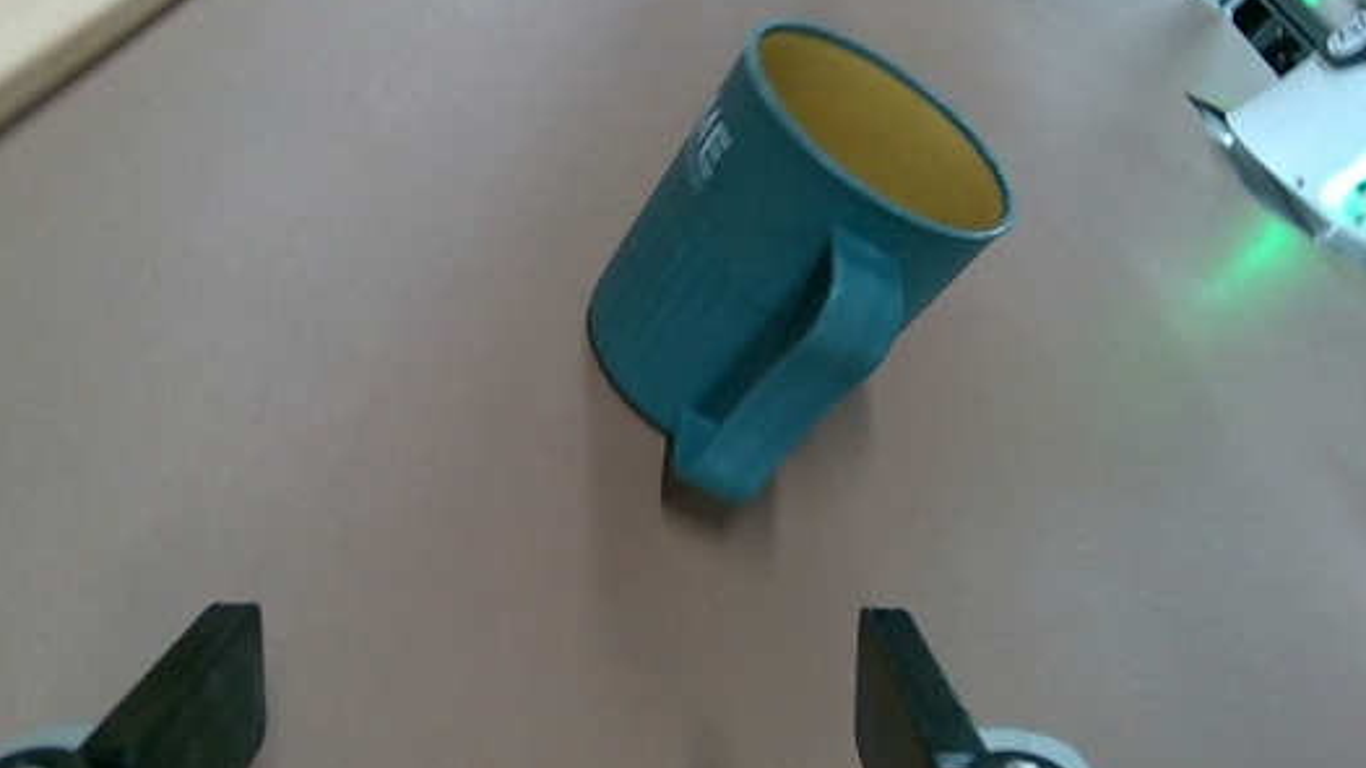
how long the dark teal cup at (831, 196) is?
Maybe 12.0 centimetres.
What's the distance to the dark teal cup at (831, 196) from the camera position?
It's roughly 22.5 centimetres from the lens.
